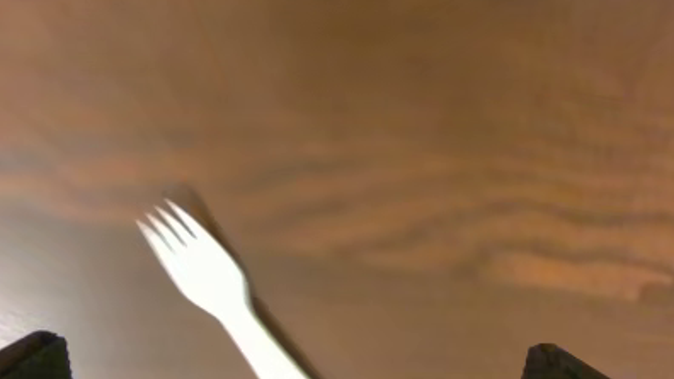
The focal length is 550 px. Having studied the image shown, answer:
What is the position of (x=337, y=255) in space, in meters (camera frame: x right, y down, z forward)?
(0.000, 0.033, 0.275)

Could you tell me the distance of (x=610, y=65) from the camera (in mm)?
307

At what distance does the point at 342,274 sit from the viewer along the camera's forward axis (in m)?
0.28

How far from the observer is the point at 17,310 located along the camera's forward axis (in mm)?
239

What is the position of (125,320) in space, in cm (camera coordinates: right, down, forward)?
(-9.9, 6.1, 25.1)

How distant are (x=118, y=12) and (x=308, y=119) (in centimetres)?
10.1

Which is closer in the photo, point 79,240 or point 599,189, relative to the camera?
point 79,240

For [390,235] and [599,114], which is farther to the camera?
[599,114]

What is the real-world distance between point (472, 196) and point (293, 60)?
0.376 ft

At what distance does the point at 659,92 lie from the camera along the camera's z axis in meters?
0.32

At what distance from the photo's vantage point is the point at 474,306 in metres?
0.29

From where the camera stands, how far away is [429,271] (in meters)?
0.29

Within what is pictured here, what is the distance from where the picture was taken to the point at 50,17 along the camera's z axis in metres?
0.24

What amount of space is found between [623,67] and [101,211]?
0.28m

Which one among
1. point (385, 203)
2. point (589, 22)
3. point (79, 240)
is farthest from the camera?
point (589, 22)

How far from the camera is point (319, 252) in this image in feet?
0.90

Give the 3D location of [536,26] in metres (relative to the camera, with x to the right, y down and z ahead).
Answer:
(0.103, -0.085, 0.295)

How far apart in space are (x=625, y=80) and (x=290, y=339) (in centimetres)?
22.5

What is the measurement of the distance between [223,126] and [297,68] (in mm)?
45

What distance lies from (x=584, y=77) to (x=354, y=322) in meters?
0.18

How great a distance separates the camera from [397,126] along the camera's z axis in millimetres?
279

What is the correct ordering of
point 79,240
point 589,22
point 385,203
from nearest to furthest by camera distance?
point 79,240, point 385,203, point 589,22

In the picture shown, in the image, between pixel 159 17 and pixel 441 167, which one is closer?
pixel 159 17
